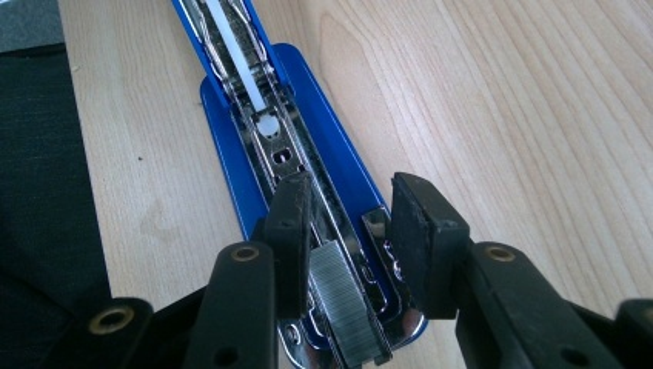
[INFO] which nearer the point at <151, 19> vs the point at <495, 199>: the point at <495, 199>
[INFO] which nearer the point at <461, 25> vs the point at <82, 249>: the point at <461, 25>
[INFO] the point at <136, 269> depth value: 140 millimetres
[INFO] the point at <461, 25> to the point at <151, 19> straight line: 151 millimetres
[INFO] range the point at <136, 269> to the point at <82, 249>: 91 millimetres
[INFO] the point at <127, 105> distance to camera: 157 millimetres
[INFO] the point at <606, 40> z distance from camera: 149 millimetres
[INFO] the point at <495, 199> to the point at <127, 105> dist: 171 millimetres
